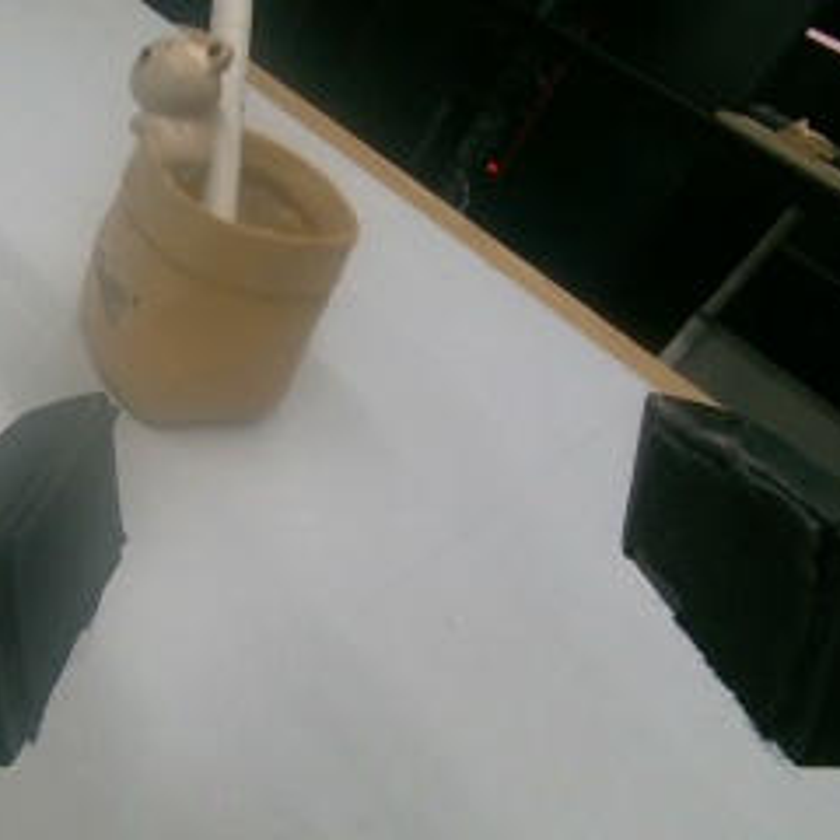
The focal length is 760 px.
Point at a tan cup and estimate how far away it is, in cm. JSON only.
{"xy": [208, 288], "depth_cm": 21.4}
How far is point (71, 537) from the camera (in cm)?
8.1
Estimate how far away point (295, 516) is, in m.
0.24
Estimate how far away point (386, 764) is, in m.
0.19
